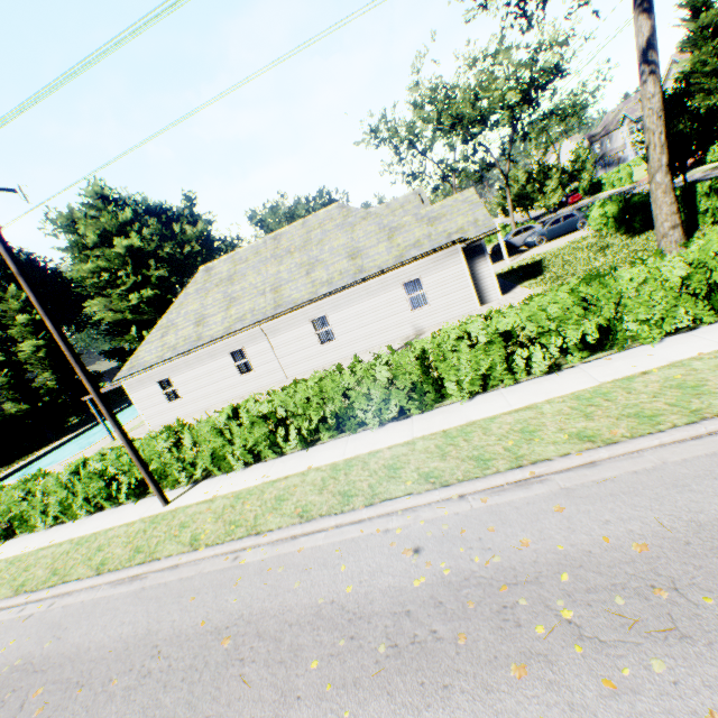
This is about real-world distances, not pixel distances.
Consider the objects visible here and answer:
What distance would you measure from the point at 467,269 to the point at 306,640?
1549 cm

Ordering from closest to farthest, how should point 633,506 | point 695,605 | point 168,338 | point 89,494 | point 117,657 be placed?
1. point 695,605
2. point 633,506
3. point 117,657
4. point 89,494
5. point 168,338

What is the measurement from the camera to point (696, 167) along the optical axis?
114ft

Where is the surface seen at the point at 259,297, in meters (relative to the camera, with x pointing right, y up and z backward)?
(-5.41, 3.33, -19.56)

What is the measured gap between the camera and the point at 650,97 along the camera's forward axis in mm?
11867

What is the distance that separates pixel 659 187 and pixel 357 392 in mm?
13098

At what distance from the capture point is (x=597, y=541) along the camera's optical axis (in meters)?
4.37

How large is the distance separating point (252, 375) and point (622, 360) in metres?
16.8

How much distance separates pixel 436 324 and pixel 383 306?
279 cm

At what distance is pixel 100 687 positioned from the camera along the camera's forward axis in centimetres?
527

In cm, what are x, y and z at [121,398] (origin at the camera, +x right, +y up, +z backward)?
(-3251, -546, -4919)

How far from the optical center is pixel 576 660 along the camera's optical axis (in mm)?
3375

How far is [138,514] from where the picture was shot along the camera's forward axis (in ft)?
33.8

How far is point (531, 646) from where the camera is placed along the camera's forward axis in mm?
3617

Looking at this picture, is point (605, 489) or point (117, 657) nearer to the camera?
point (605, 489)

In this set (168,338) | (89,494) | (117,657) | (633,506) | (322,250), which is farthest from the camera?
(168,338)

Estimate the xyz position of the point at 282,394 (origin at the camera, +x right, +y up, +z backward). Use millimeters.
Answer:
(-2099, -965, -9805)

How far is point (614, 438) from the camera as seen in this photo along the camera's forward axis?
5699 mm

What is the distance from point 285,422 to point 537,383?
273 inches

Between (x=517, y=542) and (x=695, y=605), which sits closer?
(x=695, y=605)

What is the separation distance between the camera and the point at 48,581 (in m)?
8.66

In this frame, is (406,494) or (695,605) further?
(406,494)

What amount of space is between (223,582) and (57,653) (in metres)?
3.17
